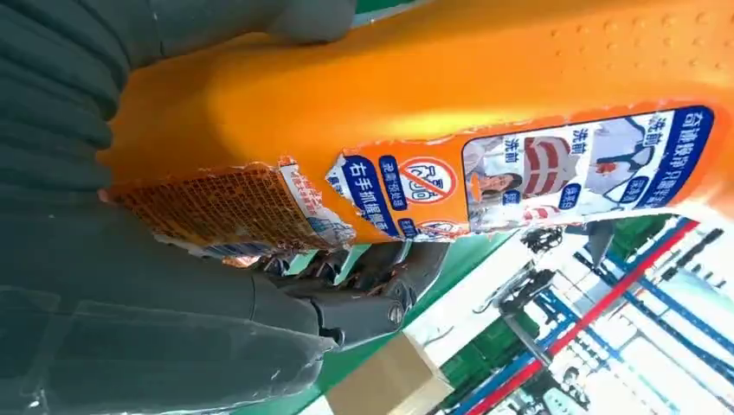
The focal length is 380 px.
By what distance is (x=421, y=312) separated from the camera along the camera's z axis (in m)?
0.773

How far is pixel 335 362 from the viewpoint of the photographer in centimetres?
69.8

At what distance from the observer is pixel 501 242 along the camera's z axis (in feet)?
2.502
